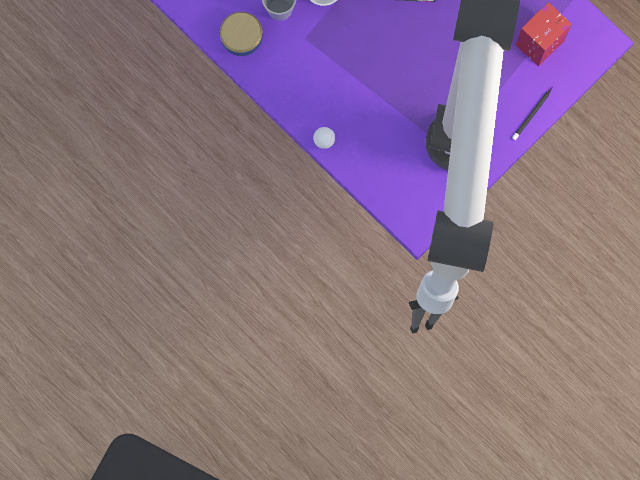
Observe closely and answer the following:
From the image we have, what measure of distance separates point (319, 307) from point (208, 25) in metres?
0.932

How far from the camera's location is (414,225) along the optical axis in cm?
372.0

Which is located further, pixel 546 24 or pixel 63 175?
pixel 63 175

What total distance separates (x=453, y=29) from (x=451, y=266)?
762 millimetres

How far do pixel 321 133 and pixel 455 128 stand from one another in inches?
23.74

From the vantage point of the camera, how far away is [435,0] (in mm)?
3790

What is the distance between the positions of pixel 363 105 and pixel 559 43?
16.07 inches

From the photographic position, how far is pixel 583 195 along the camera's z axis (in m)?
4.525

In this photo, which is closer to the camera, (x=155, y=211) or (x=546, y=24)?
(x=546, y=24)

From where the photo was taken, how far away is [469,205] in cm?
314.6

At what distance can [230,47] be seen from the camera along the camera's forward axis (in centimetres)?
375.1

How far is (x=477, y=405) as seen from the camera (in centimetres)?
443.6

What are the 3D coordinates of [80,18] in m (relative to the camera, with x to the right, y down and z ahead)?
(-0.585, -0.541, 4.610)

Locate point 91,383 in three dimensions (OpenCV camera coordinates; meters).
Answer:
(-0.539, 0.338, 4.451)

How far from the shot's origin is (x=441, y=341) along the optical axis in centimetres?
446.4

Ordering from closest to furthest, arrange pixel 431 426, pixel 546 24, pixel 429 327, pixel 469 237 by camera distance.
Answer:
1. pixel 469 237
2. pixel 429 327
3. pixel 546 24
4. pixel 431 426

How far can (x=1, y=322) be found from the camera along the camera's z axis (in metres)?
4.478
